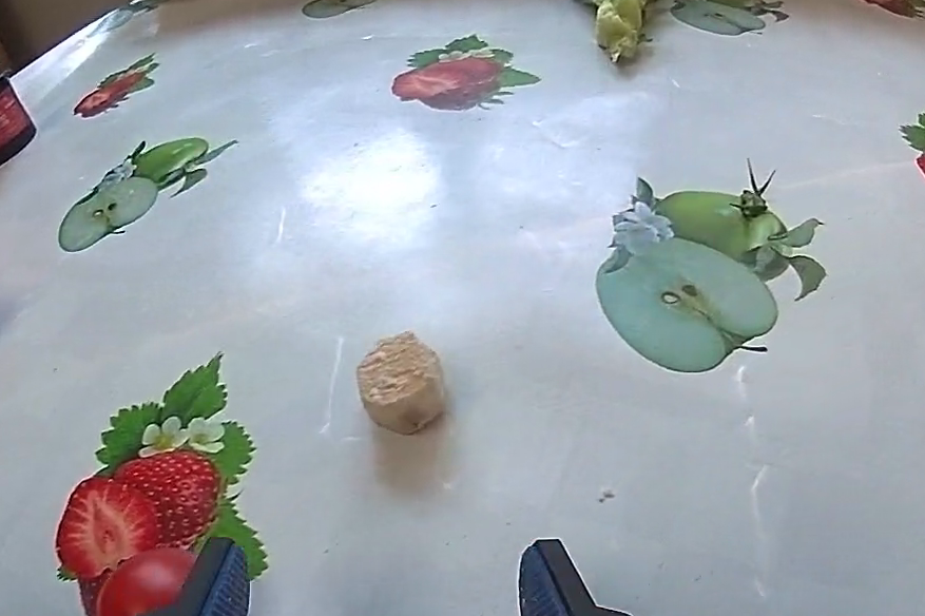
The beige chunk less wide than 2 inches? Write 1 for yes and 0 for no.
1
What's the camera's distance to the beige chunk?
6.7 inches.
